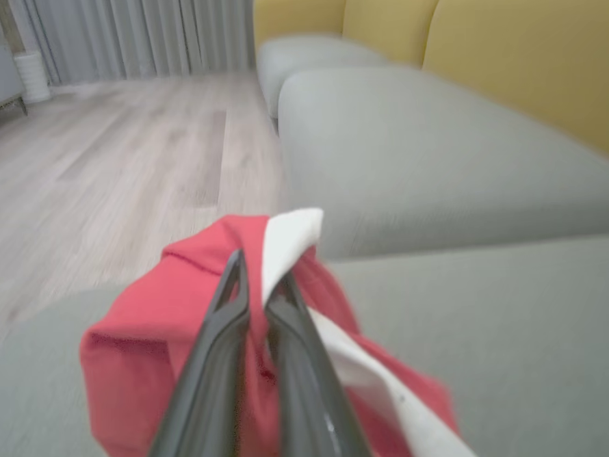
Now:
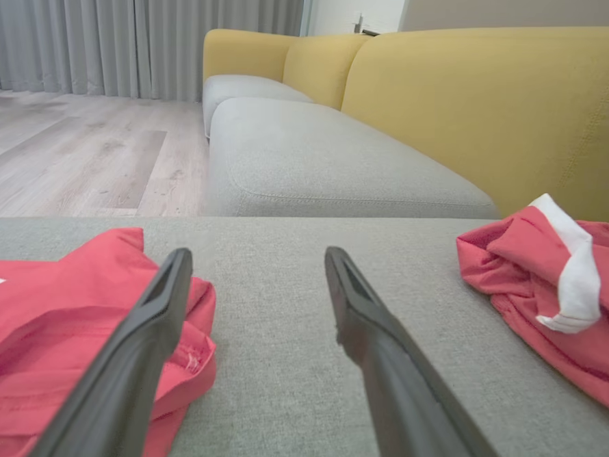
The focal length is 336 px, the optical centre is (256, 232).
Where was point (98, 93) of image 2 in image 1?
[151, 74]
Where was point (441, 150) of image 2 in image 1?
[570, 119]
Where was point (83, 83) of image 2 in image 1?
[135, 67]
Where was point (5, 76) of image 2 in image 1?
[63, 70]
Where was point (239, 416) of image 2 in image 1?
out of view
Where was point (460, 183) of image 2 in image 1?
out of view
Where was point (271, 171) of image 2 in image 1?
[386, 182]
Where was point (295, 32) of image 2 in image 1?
out of view
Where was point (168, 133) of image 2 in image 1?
[228, 112]
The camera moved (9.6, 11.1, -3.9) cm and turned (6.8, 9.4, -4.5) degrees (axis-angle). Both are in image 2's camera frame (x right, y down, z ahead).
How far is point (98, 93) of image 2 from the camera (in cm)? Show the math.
In image 1: (151, 74)
Lens distortion: small
Without the rotation = (151, 74) rotated by (-6.8, -9.4, 4.5) degrees = (106, 102)
Parallax in y = 102 − 93 = 9 px, too small to triangulate
Depth ≈ 320.5 cm
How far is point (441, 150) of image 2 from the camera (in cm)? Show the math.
In image 1: (570, 119)
Lens distortion: too large to triangulate
Depth ≈ 89.8 cm
